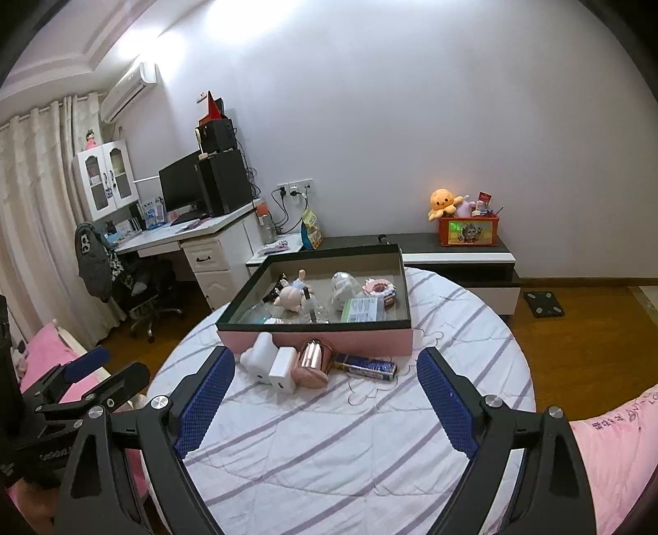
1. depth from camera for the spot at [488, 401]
6.6 cm
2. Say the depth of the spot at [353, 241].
150.5 cm
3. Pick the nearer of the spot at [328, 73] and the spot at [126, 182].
the spot at [328, 73]
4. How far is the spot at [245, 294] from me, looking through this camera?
44.5 cm
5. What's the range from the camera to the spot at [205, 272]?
137.0 cm
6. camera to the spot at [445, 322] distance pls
34.2 cm
